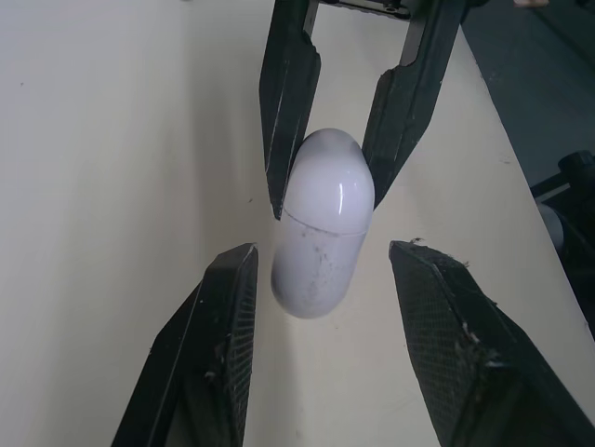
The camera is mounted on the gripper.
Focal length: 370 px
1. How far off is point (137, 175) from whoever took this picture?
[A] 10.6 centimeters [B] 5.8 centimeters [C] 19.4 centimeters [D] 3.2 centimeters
[C] 19.4 centimeters
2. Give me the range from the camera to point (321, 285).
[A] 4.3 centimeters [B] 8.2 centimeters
[B] 8.2 centimeters
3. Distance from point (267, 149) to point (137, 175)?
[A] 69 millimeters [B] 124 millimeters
[B] 124 millimeters
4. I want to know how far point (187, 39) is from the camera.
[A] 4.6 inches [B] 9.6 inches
[B] 9.6 inches
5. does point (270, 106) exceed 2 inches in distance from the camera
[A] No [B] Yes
[B] Yes
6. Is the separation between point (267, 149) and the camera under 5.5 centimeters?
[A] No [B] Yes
[A] No
